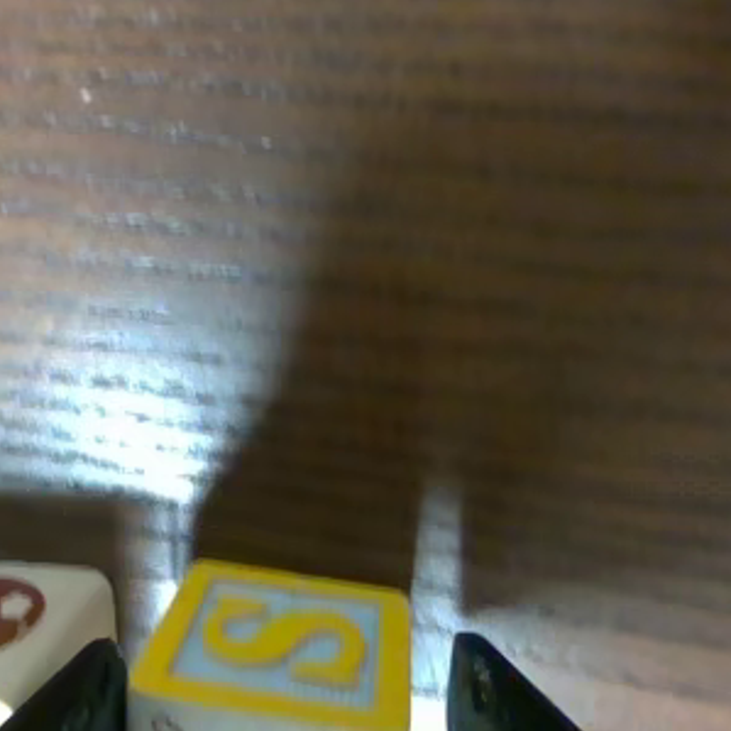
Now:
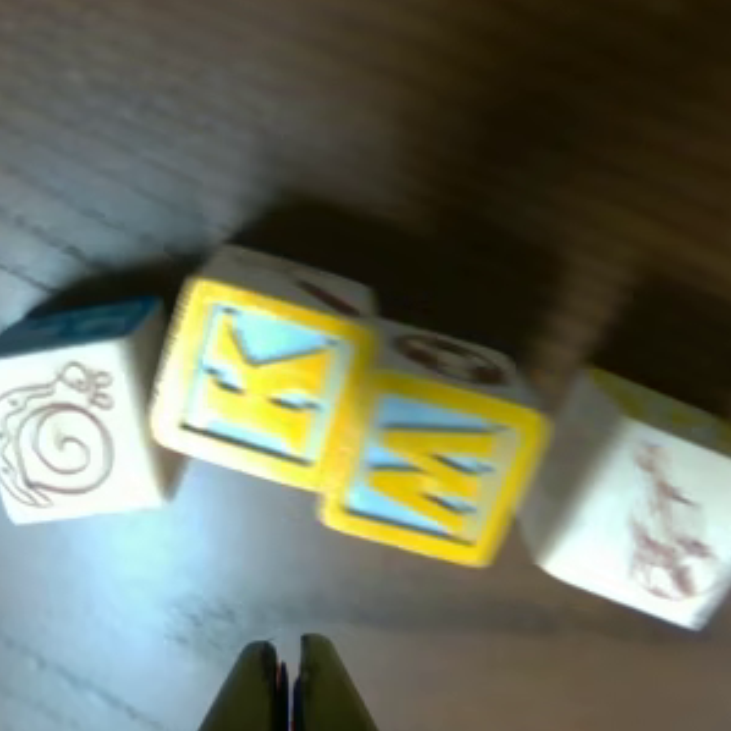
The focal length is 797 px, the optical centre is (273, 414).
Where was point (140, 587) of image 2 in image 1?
out of view
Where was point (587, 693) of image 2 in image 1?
out of view
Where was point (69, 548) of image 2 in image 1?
out of view
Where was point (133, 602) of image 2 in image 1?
out of view
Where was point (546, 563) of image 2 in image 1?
out of view
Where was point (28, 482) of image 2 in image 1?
out of view
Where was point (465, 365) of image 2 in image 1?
out of view
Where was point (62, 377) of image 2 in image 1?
out of view
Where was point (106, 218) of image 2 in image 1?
out of view
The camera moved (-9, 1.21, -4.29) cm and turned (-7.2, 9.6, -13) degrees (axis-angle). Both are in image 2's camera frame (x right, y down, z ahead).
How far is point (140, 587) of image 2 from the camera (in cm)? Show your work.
Same point in image 1: out of view, so can't triangulate
Depth by eye ~ 17.9 cm
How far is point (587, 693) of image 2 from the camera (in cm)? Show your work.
Same point in image 1: out of view, so can't triangulate
Depth by eye ~ 18.0 cm
